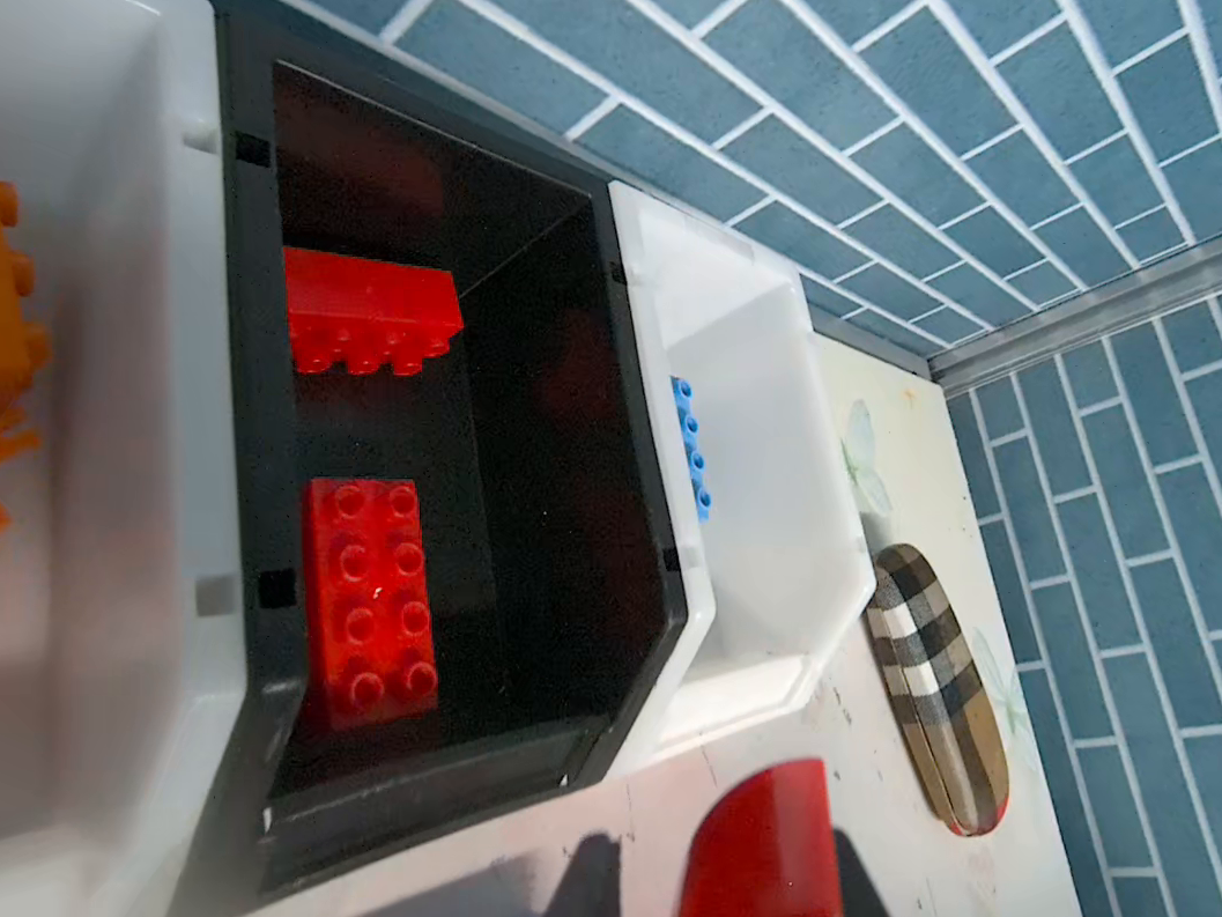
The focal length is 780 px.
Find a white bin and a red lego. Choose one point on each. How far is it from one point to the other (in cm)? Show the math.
White bin: at (778, 577), depth ~ 33.9 cm
Red lego: at (370, 312), depth ~ 23.0 cm
Offset in the image plane ~ 16.2 cm
Depth offset = 33.9 - 23.0 = 10.9 cm
Distance = sqrt(offset in the image plane**2 + depth offset**2) = sqrt(16.2**2 + 10.9**2) = 19.5 cm
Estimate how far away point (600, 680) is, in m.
0.236
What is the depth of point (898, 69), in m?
0.366
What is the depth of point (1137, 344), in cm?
66.2
